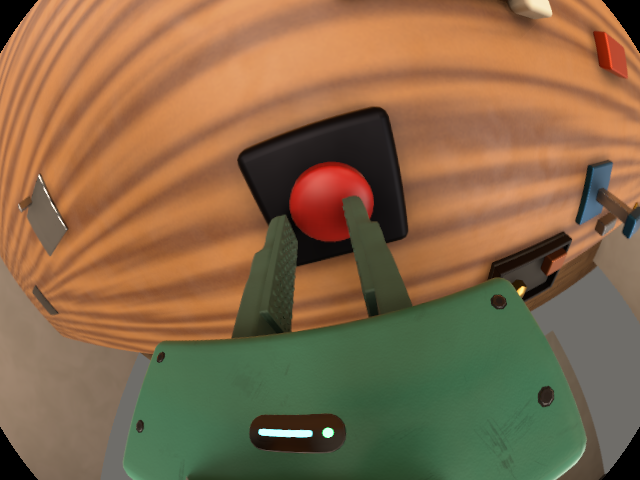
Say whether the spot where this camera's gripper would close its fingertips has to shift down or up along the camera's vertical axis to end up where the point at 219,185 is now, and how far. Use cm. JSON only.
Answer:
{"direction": "up", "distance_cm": 2.3}

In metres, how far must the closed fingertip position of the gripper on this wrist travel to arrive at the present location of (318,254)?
0.037

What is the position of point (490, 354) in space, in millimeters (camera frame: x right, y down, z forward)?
(33, 22, 30)

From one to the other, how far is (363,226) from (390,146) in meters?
0.061

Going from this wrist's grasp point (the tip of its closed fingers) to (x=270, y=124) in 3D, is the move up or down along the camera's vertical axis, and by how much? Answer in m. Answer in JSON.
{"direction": "up", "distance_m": 0.057}

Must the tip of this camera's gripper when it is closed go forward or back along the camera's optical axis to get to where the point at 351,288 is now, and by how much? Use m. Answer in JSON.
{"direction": "forward", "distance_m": 0.072}

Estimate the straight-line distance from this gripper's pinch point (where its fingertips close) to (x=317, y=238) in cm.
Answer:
1.8

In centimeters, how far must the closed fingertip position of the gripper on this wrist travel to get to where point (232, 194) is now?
6.9

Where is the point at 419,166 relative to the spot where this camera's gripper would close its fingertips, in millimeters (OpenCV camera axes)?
(74, -35, 1)

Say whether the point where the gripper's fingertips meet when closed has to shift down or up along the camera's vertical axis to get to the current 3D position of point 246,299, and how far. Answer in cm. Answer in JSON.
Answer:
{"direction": "down", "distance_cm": 4.2}

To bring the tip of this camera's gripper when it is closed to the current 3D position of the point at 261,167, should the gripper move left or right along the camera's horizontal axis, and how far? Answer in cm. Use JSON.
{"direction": "left", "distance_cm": 3.4}

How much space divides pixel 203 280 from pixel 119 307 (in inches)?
9.45

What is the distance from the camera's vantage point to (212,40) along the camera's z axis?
9.2 centimetres

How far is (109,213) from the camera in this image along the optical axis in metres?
0.162

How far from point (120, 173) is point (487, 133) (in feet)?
1.033

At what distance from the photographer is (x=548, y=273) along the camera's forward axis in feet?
0.608

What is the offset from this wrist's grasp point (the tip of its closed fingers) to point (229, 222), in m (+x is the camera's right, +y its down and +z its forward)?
(-0.073, 0.004, 0.028)

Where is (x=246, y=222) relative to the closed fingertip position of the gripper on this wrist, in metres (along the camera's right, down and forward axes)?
(-0.058, 0.004, 0.028)

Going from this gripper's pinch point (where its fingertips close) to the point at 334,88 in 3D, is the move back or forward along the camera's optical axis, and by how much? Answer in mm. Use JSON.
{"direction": "back", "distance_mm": 28}

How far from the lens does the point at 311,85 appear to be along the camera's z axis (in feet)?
0.381
